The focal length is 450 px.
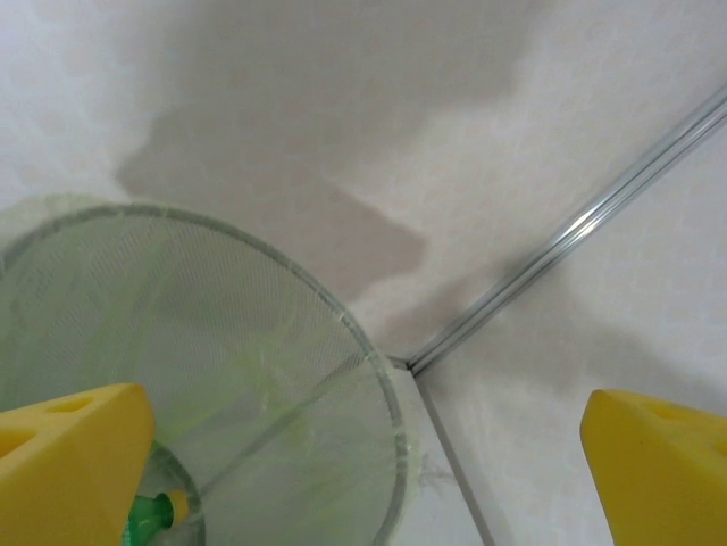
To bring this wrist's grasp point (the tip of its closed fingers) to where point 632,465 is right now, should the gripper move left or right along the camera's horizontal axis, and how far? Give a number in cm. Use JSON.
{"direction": "right", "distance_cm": 4.7}

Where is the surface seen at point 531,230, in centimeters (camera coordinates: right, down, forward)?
(30.2, -7.3, 79.3)

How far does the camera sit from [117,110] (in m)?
0.447

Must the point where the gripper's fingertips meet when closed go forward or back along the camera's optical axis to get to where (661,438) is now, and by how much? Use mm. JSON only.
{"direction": "back", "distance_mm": 25}

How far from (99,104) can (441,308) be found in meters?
0.662

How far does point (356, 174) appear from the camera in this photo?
1.934 ft

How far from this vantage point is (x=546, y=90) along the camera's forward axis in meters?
0.581

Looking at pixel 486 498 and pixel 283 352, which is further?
pixel 486 498

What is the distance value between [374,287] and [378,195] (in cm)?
20.1

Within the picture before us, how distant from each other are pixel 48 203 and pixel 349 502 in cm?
26.4

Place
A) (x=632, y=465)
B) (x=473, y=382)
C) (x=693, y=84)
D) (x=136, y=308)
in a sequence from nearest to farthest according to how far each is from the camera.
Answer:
(x=632, y=465), (x=136, y=308), (x=693, y=84), (x=473, y=382)

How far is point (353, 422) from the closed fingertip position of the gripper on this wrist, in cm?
26.5

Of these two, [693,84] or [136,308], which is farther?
[693,84]

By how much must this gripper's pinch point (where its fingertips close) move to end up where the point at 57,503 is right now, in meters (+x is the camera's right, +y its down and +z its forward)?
(-0.049, 0.007, -0.026)

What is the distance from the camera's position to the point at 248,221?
593 millimetres

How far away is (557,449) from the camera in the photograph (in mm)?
744

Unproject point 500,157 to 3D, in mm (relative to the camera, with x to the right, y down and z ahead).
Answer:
(201, -165, 644)

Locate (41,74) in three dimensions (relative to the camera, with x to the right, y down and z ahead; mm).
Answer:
(-296, -181, 406)

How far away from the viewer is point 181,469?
18.42 inches

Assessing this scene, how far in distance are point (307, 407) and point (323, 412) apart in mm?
20

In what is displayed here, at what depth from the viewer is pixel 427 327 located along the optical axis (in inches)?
36.31

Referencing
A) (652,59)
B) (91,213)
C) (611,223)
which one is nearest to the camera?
(91,213)

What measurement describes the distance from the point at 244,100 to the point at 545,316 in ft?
2.104

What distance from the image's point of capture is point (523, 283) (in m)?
0.862

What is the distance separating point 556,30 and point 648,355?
0.495 metres

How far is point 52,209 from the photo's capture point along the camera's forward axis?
0.793 feet

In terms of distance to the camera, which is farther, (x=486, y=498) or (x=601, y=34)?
(x=486, y=498)
